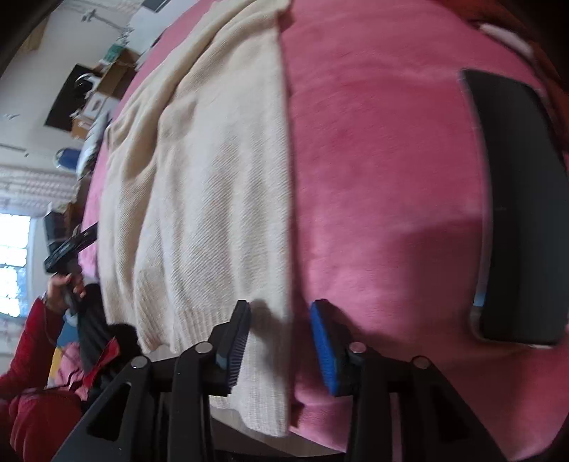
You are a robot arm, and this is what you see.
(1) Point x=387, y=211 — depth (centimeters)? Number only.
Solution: 8.6
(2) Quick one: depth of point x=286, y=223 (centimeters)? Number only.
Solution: 10.7
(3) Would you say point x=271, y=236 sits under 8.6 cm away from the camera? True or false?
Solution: false
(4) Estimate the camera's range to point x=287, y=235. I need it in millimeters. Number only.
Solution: 107
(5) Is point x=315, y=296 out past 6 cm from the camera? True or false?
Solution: true
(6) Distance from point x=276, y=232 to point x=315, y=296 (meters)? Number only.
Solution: 0.037
